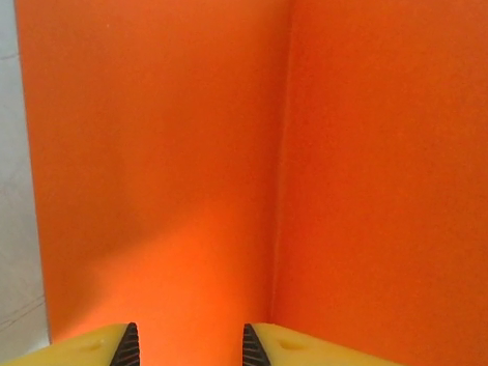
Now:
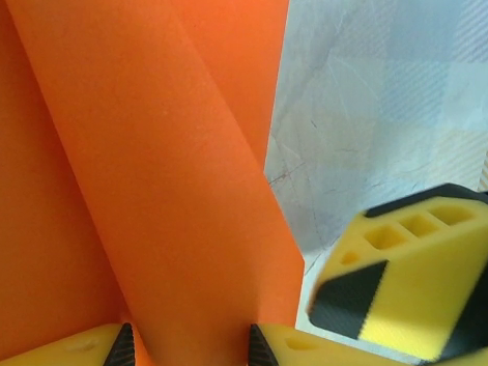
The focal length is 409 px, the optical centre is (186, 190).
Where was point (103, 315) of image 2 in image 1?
moved
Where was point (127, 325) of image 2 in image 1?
on the gripper
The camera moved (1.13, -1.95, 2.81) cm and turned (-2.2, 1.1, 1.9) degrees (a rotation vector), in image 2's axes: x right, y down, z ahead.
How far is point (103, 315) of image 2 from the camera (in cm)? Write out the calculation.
Match in image 1: it moved, so can't triangulate
Depth ≈ 8.7 cm
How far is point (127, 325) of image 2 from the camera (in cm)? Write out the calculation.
Match in image 1: it moves with the camera, so can't triangulate
Depth ≈ 8.7 cm
